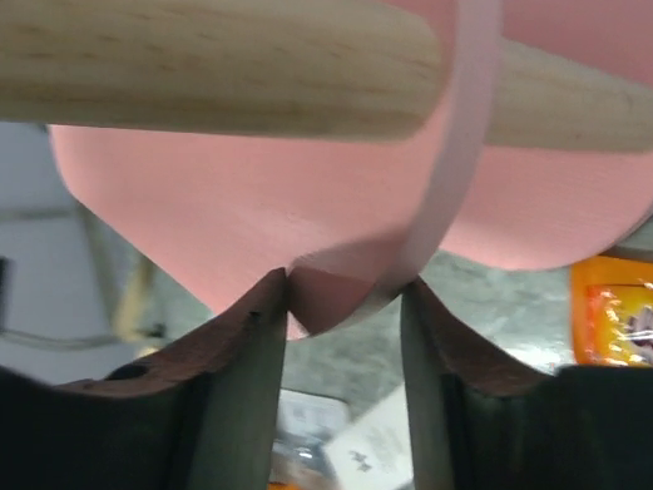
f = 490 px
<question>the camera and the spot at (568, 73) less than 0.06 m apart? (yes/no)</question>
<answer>no</answer>
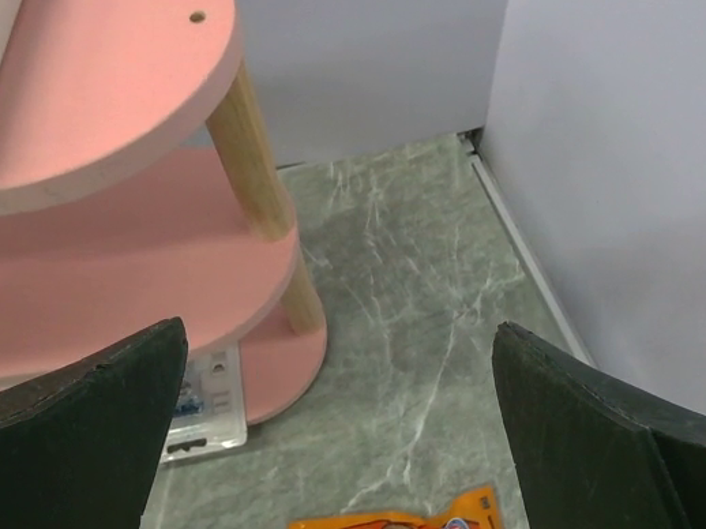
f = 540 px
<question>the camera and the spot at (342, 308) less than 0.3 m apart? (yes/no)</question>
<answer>no</answer>
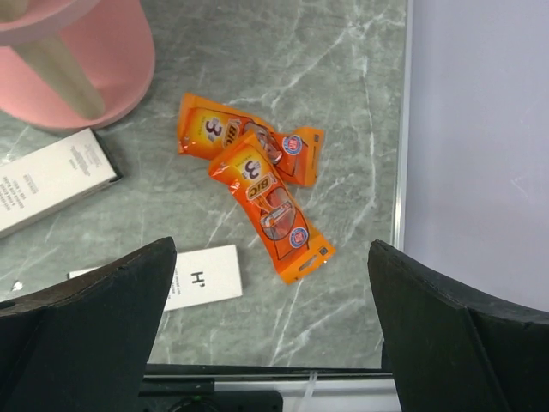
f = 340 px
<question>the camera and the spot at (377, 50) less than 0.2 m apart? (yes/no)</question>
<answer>no</answer>
